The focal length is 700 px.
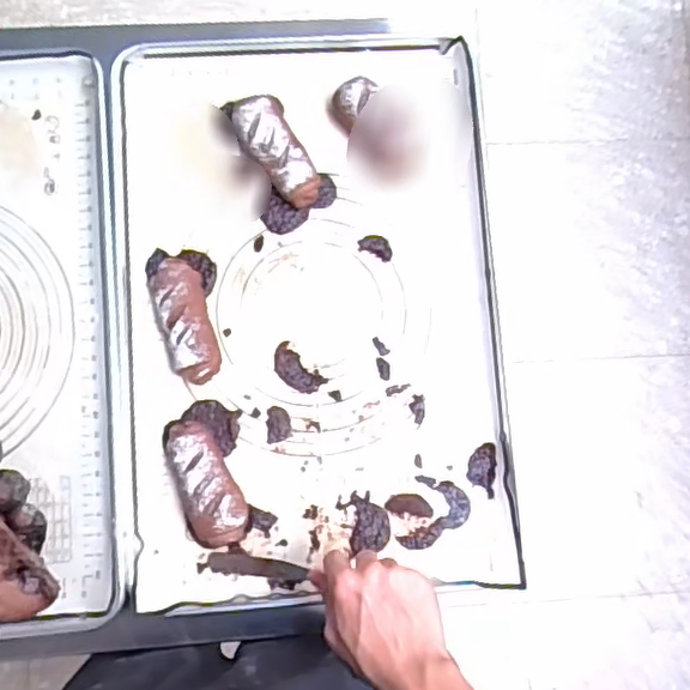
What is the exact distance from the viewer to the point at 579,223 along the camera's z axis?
1.50 meters

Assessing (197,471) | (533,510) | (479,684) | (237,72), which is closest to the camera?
(197,471)

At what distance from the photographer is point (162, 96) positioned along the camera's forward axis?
73.5 cm

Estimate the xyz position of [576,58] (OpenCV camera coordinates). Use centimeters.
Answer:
(48.7, -60.3, 147.5)

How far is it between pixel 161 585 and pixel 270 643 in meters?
0.13

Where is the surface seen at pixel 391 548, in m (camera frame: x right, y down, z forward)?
(0.047, 0.207, 0.714)

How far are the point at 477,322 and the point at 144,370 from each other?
1.147 feet

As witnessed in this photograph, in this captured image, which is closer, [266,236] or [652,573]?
[266,236]

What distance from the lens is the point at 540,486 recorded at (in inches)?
59.93

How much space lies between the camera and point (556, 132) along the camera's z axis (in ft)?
4.96

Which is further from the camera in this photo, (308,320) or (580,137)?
(580,137)

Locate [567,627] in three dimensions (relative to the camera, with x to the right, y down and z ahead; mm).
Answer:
(438, 556, 1383)

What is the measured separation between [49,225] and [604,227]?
1.13 m

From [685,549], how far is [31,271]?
4.255 ft

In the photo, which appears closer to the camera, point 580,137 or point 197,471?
point 197,471

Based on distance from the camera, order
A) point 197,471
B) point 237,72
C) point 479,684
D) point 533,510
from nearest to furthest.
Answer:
point 197,471
point 237,72
point 479,684
point 533,510

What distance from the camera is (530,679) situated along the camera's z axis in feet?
4.48

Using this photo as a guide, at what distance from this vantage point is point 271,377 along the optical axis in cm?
72.6

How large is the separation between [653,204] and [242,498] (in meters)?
1.12

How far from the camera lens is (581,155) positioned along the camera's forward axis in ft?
4.89

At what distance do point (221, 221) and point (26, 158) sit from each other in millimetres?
210

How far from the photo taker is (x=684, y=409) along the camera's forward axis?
141.8cm

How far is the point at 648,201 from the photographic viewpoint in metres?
1.43
